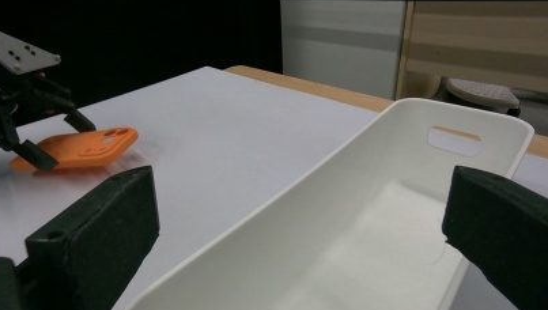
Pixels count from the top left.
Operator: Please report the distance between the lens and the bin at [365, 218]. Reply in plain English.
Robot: Estimated at 27.1 centimeters.
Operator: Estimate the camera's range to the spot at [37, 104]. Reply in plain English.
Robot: The camera is 37.4 centimeters from the spot at [37, 104].
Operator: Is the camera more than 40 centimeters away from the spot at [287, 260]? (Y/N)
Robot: N
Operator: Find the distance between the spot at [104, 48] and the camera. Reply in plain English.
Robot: Close to 99.5 centimeters.
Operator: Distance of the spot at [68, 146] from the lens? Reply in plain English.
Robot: 37.5 centimeters or so.
